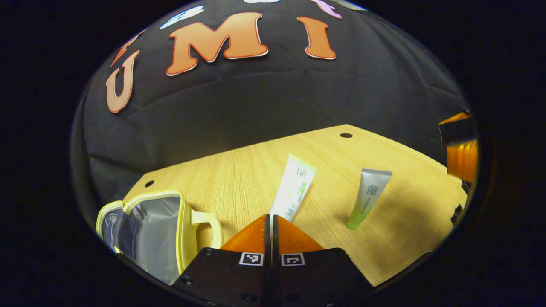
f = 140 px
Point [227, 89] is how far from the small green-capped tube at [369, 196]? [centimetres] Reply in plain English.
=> I'd say 53.5 cm.
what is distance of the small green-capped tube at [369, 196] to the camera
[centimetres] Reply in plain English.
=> Approximately 13.0 cm.
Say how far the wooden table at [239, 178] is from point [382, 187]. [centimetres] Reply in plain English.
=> I get 35.0 cm.
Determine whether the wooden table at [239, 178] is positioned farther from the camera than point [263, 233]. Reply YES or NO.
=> YES
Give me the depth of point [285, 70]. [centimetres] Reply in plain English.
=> Somewhere near 45.8 cm.
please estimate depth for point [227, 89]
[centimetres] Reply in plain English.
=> The depth is 43.5 cm.
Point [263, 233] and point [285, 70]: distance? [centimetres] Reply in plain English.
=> Just about 59.8 cm.
